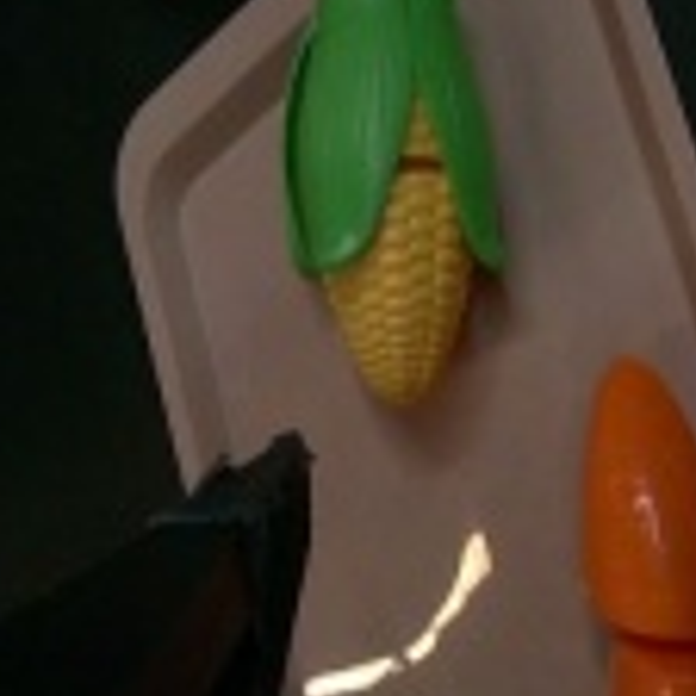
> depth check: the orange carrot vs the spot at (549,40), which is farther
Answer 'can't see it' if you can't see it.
the spot at (549,40)
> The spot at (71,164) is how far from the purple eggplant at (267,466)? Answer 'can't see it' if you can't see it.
can't see it
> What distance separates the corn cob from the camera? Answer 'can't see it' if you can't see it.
213 mm
